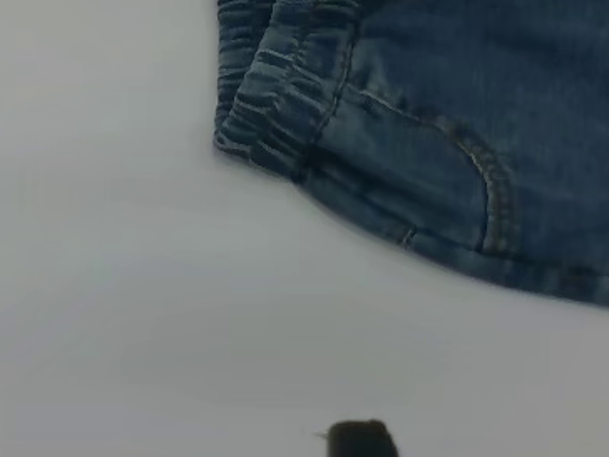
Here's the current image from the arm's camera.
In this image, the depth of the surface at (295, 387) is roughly 16.6 in.
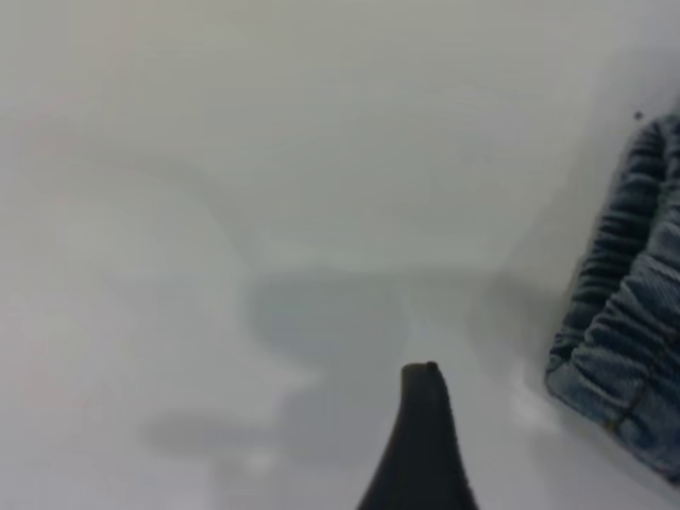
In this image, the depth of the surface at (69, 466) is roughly 6.6 in.
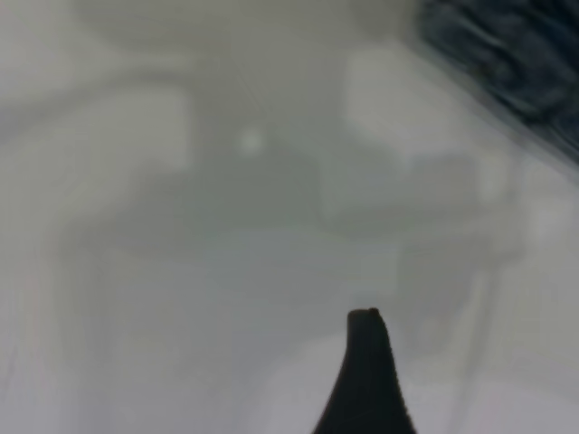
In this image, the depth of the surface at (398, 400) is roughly 3.6 in.
